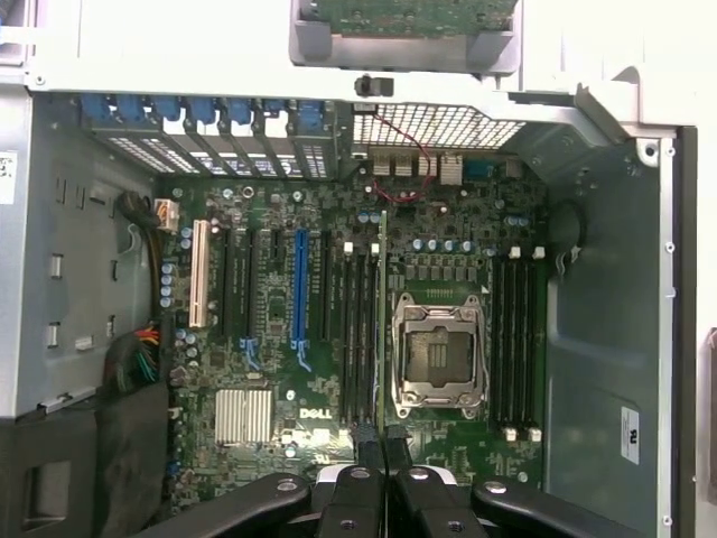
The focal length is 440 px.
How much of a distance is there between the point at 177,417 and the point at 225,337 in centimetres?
7.6

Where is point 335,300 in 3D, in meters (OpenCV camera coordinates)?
(-0.018, 0.022, 0.367)

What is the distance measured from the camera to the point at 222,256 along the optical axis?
0.359 m

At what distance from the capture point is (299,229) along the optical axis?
1.204 feet

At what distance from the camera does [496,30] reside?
1.163 feet

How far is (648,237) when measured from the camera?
0.243 metres

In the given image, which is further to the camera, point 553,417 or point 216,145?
point 553,417

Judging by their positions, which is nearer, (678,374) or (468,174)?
(678,374)

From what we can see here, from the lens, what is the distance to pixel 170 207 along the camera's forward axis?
1.144 ft

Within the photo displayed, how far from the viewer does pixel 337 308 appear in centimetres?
36.7

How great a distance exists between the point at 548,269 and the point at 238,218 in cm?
26.5

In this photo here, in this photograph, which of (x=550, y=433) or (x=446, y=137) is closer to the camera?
(x=446, y=137)

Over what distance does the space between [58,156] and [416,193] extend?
0.252 meters

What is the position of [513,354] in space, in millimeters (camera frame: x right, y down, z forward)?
(130, 67, 368)

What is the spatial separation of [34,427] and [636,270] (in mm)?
340

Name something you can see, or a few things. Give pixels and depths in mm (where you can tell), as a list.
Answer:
- ram (383,325)
- CPU socket (437,353): 366 mm

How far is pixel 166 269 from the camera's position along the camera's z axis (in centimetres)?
35.7

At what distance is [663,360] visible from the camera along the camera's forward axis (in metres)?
0.223
